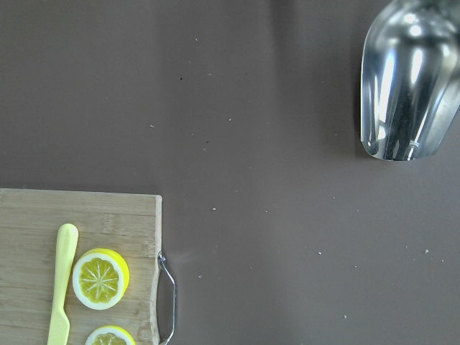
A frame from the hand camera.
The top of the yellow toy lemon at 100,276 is 1.3 in above the table.
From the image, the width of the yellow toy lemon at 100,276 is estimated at 2.3 in.
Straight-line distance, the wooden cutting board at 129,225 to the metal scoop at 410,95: 11.9 in.
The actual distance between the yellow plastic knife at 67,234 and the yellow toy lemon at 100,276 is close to 2.3 in.
